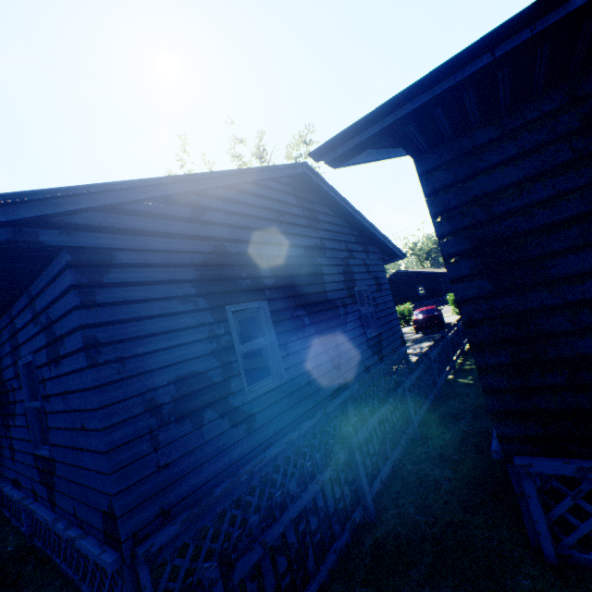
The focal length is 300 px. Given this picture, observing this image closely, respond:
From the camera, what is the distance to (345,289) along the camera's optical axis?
337 inches

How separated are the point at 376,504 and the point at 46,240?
5.68 meters

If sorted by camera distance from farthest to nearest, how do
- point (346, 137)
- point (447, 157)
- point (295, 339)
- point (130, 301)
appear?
point (295, 339) > point (130, 301) > point (447, 157) > point (346, 137)

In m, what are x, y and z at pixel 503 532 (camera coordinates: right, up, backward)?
(2.46, -2.80, -3.51)

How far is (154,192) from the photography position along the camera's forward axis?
153 inches

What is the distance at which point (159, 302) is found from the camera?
411 cm

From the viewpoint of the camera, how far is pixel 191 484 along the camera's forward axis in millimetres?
3824

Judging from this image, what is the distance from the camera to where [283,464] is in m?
5.21

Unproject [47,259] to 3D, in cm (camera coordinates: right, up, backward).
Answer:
(-301, 44, -359)

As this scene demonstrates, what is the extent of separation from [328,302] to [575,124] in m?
5.54

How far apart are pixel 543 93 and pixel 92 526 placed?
6782 mm

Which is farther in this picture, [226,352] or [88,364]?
[226,352]

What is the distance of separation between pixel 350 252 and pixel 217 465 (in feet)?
23.3

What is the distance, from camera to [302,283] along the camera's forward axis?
6922 millimetres

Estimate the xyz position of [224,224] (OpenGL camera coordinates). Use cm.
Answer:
(-132, 132, -545)

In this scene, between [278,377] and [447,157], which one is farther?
[278,377]

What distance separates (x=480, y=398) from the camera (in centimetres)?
743

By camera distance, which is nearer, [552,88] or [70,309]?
[552,88]

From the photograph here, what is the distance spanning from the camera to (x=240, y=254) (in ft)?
18.3

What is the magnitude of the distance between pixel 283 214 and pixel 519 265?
5.09m

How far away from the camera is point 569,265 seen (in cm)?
274

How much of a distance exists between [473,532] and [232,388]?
364 centimetres

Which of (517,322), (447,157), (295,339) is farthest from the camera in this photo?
(295,339)
